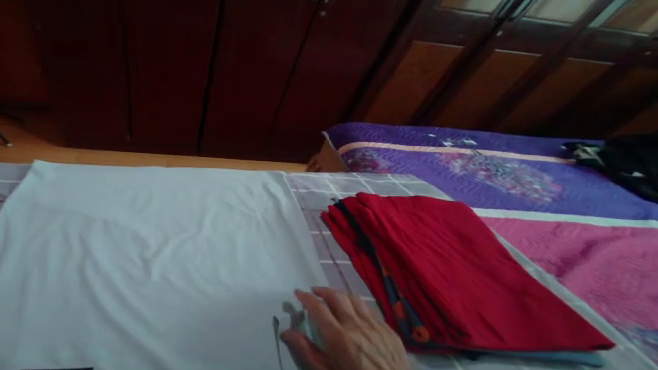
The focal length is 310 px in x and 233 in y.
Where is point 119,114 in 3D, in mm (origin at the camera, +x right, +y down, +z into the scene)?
(-1009, -477, 1308)

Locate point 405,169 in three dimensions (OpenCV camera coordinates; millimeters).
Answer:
(216, -65, 1143)

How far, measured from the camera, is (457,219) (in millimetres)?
549

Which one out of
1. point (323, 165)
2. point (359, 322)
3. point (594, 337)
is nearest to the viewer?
point (359, 322)

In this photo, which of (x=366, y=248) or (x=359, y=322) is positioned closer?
(x=359, y=322)

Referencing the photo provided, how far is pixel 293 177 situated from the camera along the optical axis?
58.8 cm

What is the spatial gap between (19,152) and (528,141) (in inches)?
93.71

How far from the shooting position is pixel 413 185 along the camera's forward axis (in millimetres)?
714

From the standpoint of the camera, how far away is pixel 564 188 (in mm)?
1368

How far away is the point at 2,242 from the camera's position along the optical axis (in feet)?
0.87

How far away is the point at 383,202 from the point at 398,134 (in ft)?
3.04

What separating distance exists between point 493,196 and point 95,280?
44.64 inches

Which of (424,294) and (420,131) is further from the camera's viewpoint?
(420,131)

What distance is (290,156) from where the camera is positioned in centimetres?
179.8

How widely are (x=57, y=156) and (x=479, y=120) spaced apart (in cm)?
227.1

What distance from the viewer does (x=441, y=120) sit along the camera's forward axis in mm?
1918

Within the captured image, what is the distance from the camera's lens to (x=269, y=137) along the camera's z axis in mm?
1650

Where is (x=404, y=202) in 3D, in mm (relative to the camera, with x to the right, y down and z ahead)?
(101, 35, 539)

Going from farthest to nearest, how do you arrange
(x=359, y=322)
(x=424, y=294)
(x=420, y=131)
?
(x=420, y=131) > (x=424, y=294) > (x=359, y=322)

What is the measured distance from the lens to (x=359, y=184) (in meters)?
0.64

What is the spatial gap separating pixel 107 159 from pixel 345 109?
1294mm

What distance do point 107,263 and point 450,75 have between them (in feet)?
5.82
